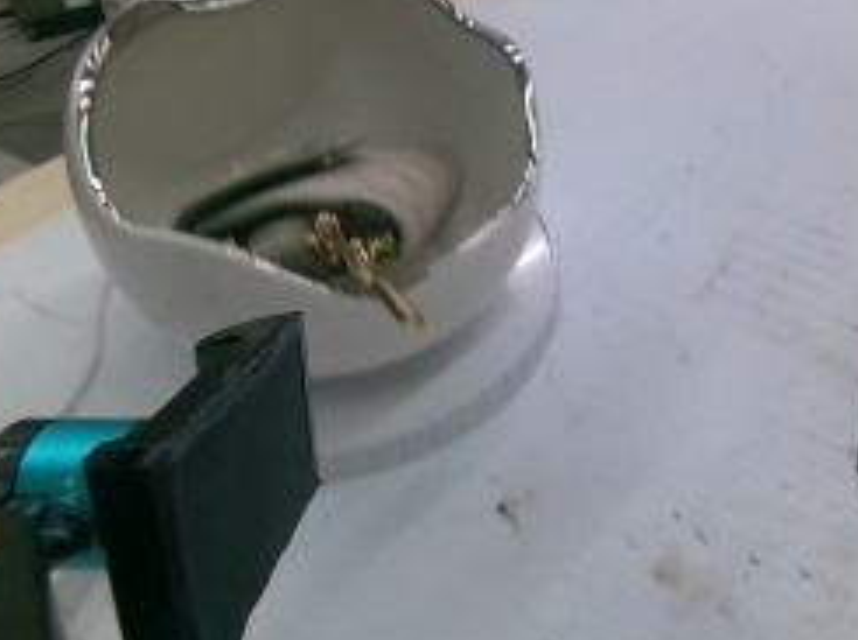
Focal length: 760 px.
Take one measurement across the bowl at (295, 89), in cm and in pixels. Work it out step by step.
Real size ≈ 12.4 cm
Opposite edges: (68, 132), (533, 194)
Apparent size = sqrt((533 - 68)^2 + (194 - 132)^2) = 469 px
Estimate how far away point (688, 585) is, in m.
0.216
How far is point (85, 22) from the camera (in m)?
1.816
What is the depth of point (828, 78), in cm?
40.4
